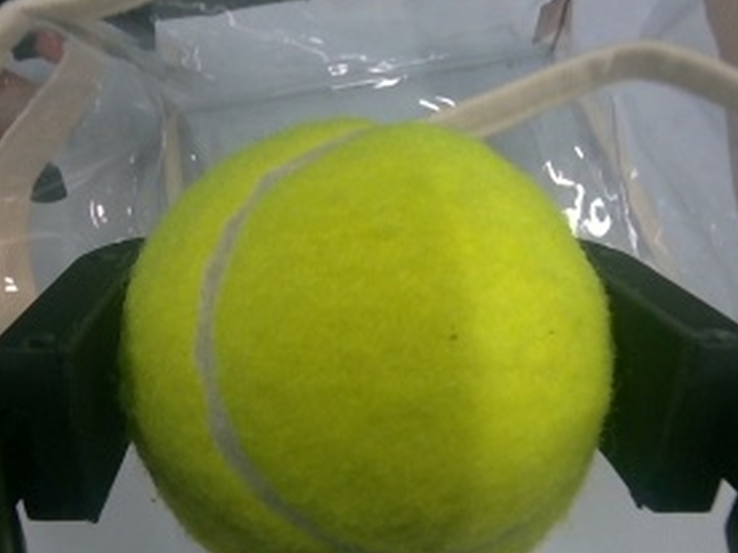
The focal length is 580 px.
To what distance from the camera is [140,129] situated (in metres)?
0.33

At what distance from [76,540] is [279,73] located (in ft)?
0.92

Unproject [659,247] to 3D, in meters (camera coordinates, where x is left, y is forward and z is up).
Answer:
(-0.148, 0.316, 0.015)

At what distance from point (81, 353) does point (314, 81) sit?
0.32m

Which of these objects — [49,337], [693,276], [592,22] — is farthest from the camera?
[592,22]

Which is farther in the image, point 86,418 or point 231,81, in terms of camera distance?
point 231,81

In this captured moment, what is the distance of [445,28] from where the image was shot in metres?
0.38

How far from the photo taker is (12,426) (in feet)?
0.21

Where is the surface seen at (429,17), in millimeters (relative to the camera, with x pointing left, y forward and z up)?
(-38, 384, 167)

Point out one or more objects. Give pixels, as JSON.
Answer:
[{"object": "yellow-green tennis ball", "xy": [370, 361]}]

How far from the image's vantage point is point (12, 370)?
6.4cm

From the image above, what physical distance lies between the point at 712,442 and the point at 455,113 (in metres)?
0.08

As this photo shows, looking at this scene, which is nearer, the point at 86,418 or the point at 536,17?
the point at 86,418

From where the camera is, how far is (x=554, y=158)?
33.9 cm

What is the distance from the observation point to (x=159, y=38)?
13.99 inches

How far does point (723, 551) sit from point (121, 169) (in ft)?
1.17

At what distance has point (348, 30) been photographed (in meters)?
0.38

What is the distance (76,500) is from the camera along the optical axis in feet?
0.23
